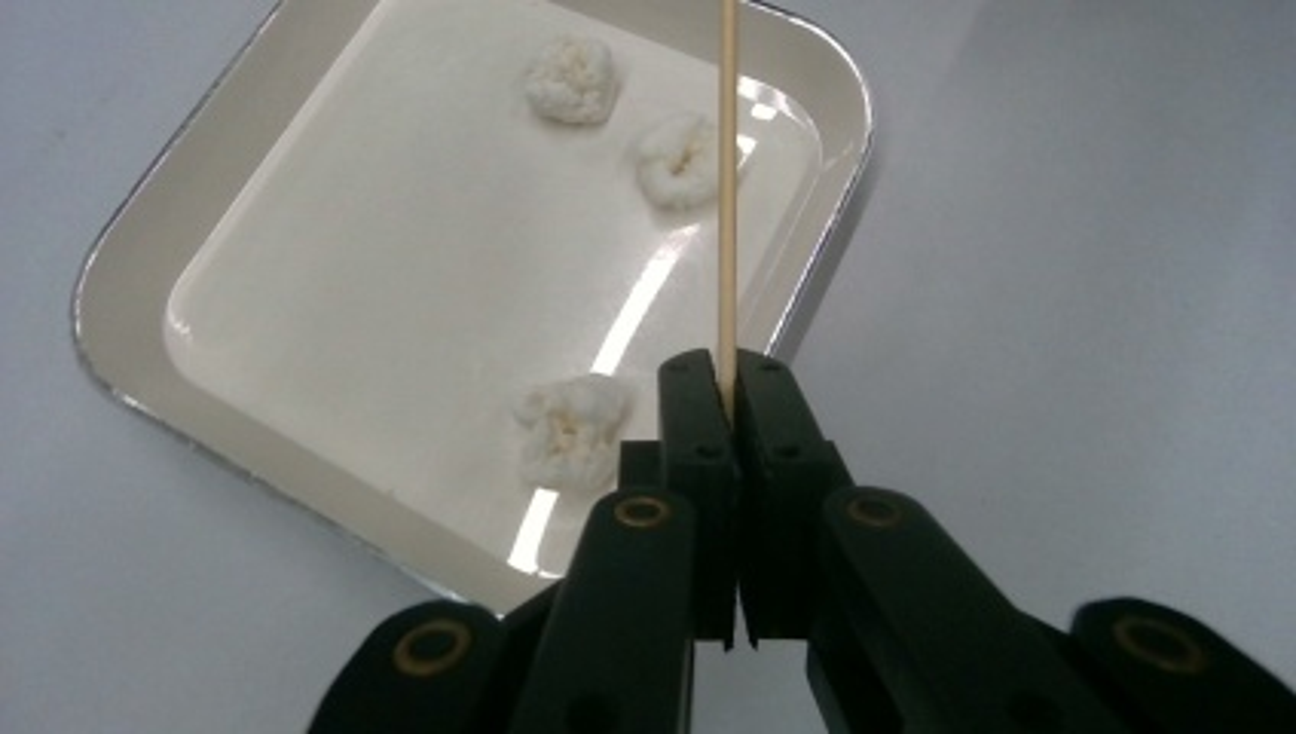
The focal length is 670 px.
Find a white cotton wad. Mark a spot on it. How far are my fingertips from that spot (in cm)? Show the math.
Where the fingertips would meet: pixel (704, 411), depth ≈ 11.4 cm
White cotton wad: pixel (573, 71), depth ≈ 16.5 cm
Forward = object depth − fingertip depth = 16.5 − 11.4 = 5.1 cm
Right of the fingertips ≈ -2.8 cm
Down from the fingertips ≈ -8.1 cm
Distance = √(forward² + right² + down²) = √(5.1² + (-2.8)² + (-8.1)²) = 10.0 cm
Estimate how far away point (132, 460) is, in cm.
15.8
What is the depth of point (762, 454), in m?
0.077
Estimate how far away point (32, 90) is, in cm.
18.9
